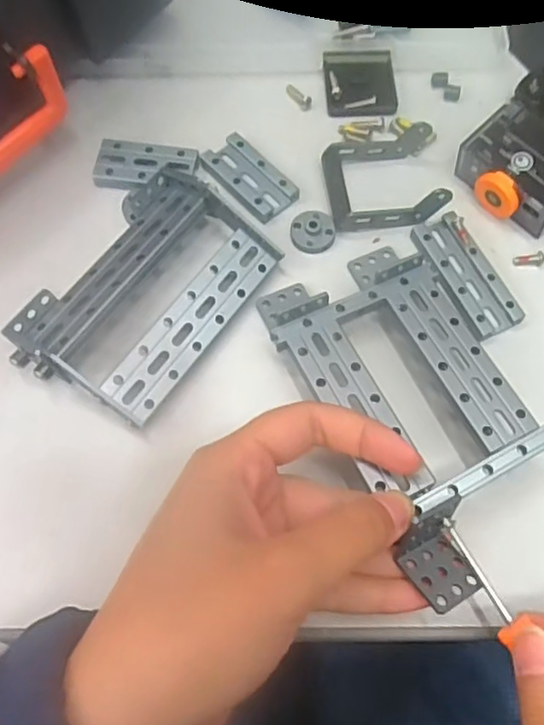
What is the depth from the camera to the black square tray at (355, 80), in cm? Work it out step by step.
Edge pixels: (324, 83), (395, 84)
Physical size across the line of sight ≈ 3.8 cm
Size in pixels = √((395 - 324)² + (84 - 83)²) = 71 px
Focal length ≈ 620 px
Distance = focal length · physical size / size in pixels = 620 · 3.8 / 71 = 33.2 cm
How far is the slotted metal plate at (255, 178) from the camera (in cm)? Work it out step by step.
Edge pixels: (209, 150), (277, 215)
Physical size across the line of sight ≈ 4.7 cm
Size in pixels = √((277 - 209)² + (215 - 150)²) = 94 px
Distance = focal length · physical size / size in pixels = 620 · 4.7 / 94 = 31.0 cm
